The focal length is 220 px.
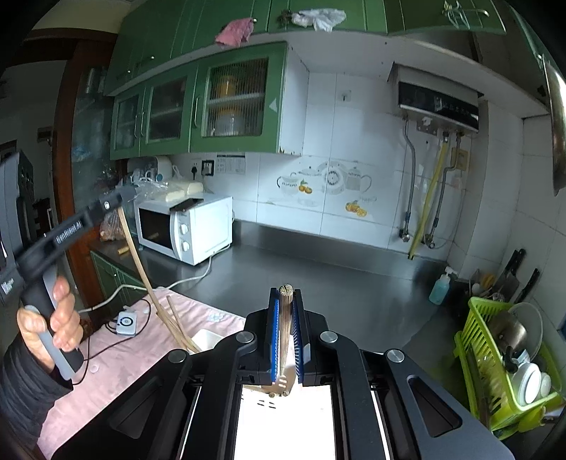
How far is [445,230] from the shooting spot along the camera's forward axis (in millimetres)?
790

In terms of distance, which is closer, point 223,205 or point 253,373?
point 253,373

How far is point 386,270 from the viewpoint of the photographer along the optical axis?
949mm

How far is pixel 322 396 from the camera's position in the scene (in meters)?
0.383

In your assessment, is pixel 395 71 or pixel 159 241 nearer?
pixel 395 71

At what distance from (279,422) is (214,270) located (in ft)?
2.173

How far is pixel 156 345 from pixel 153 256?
1.899 ft

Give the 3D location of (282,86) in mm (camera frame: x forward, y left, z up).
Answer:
(564, 1, 487)

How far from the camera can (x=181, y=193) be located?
3.095 feet

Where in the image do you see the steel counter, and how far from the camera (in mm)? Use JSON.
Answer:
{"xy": [318, 283], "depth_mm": 854}

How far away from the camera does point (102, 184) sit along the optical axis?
41.34 inches

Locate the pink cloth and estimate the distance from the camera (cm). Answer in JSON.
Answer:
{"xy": [117, 361], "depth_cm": 36.4}

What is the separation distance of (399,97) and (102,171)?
1666 millimetres

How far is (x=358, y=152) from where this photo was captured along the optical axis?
84.6 cm

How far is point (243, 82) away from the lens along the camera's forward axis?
0.648 meters

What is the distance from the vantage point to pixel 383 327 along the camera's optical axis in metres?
0.622

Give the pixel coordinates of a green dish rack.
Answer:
(498,365)

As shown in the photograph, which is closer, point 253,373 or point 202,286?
point 253,373

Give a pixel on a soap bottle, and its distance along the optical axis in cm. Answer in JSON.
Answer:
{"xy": [440, 287], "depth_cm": 71.2}

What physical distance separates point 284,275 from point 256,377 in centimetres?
83.3

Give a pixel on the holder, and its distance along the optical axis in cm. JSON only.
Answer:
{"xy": [207, 338], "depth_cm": 37.0}

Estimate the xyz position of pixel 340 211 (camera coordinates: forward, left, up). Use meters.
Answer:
(0.960, -0.264, 0.135)

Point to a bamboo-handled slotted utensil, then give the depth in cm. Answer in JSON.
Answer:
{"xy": [285, 311], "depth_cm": 11.5}
